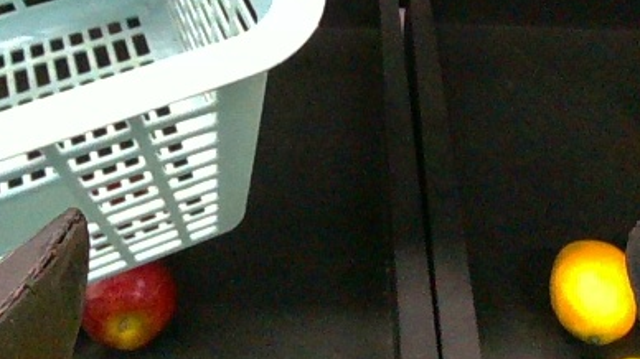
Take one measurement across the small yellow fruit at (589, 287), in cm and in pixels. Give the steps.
Physical span ≈ 8.3 cm
Edges: (579, 240), (602, 343)
Span in pixels = √((602 - 579)² + (343 - 240)²) = 106 px
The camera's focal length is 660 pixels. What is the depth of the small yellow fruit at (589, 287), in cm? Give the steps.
Distance = focal length · physical span / span in pixels = 660 · 8.3 / 106 = 51.7 cm
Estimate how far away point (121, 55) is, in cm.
46.1
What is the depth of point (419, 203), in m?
0.583
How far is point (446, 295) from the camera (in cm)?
49.0
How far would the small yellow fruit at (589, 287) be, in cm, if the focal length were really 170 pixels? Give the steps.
Distance = focal length · physical span / span in pixels = 170 · 8.3 / 106 = 13.3 cm
